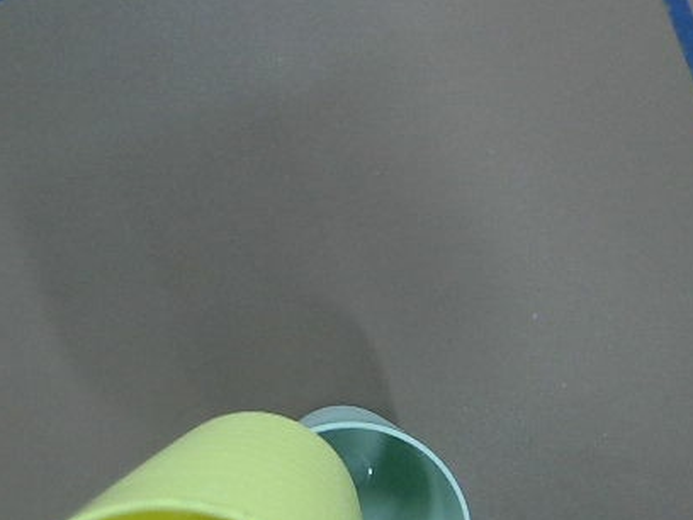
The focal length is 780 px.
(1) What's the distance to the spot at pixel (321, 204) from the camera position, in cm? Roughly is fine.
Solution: 34 centimetres
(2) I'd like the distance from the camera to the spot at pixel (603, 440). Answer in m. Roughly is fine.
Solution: 0.34 metres
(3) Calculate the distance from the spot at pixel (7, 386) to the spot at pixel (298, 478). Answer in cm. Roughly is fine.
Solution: 22 centimetres
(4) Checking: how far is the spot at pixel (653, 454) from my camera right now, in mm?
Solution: 344 millimetres
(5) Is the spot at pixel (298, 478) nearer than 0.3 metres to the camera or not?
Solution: yes
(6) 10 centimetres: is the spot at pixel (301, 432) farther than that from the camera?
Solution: yes
